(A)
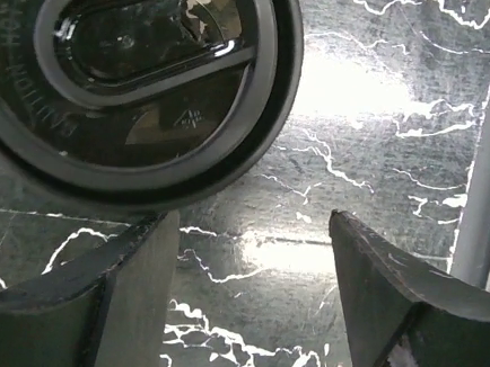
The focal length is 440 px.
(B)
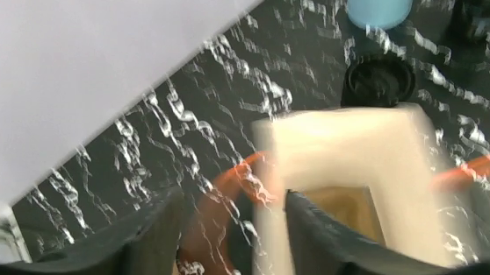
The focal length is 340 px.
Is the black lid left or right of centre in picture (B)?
right
